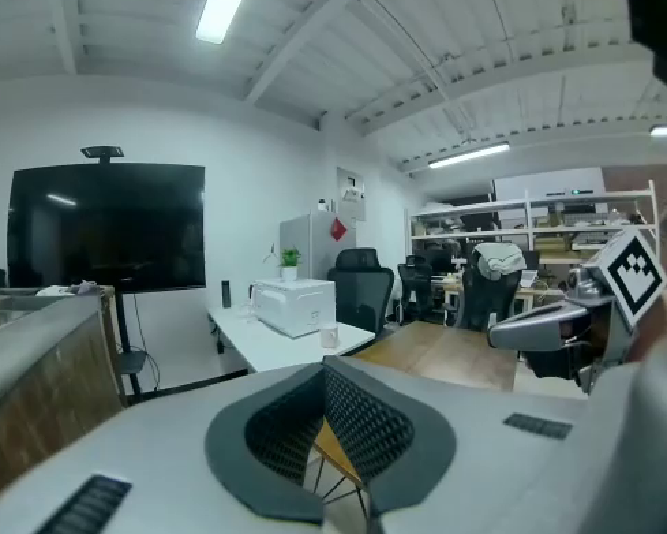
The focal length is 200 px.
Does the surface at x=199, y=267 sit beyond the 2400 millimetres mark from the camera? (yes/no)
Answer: No.
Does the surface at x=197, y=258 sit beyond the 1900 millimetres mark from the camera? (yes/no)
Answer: No.
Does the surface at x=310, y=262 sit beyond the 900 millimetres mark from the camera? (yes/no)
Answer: Yes.
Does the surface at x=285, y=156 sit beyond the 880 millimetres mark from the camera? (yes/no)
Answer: Yes.
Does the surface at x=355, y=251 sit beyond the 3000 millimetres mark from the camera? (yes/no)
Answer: No.
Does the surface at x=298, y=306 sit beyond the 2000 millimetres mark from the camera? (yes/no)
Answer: No.
